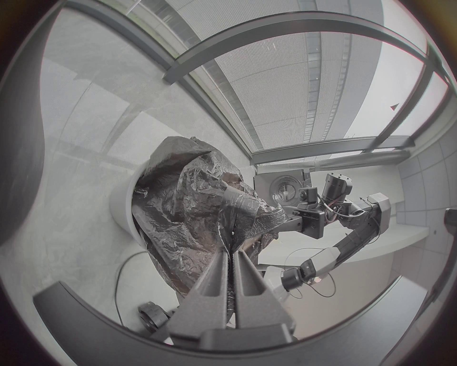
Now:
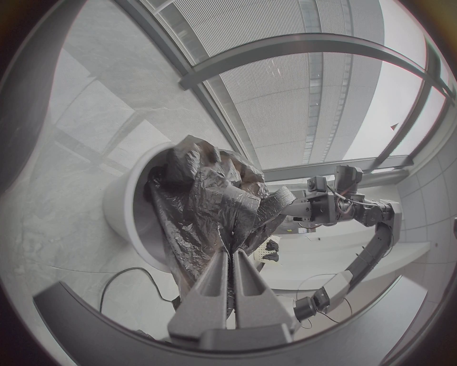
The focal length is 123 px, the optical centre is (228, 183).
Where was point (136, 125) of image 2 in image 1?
[128, 128]
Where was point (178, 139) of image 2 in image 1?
[169, 133]
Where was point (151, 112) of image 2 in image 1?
[140, 113]
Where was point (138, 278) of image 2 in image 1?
[146, 263]
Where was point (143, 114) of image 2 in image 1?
[133, 116]
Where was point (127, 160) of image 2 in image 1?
[125, 162]
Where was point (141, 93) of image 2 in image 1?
[127, 96]
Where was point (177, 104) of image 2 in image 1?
[164, 98]
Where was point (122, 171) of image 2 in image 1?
[122, 172]
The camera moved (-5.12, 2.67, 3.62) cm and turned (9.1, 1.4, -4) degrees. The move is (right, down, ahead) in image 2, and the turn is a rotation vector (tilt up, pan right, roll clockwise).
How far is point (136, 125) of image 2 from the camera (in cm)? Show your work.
Match in image 1: (128, 128)
Lens distortion: too large to triangulate
Estimated depth ≈ 32.6 cm
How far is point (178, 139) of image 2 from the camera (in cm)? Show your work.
Match in image 1: (169, 133)
Lens distortion: too large to triangulate
Estimated depth ≈ 51.4 cm
